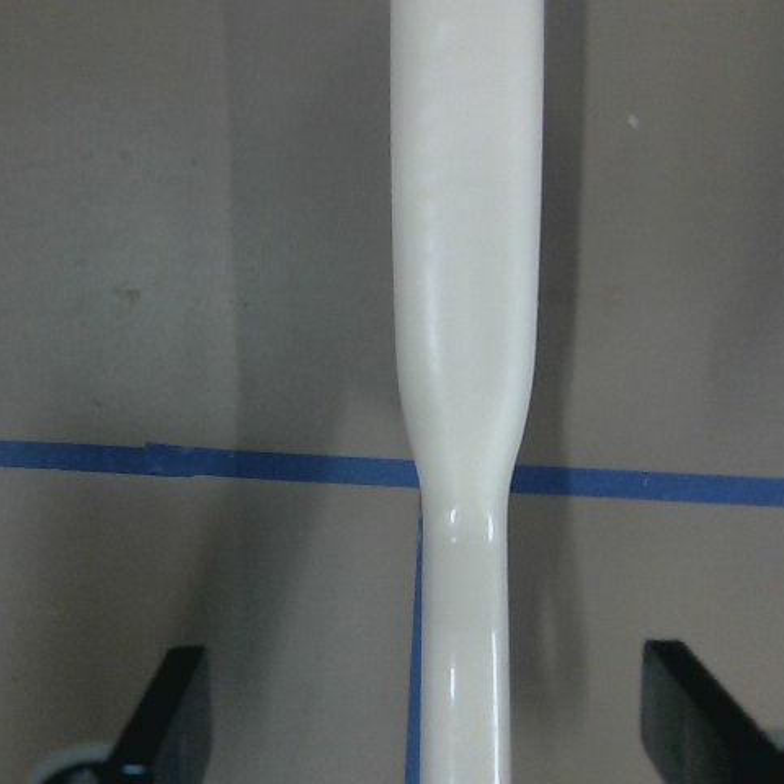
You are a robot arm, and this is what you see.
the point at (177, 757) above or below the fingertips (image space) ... below
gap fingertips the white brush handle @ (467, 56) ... 0.144 m
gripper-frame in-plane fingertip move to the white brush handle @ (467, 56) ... right 0.012 m and up 0.138 m
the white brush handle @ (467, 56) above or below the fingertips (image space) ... above
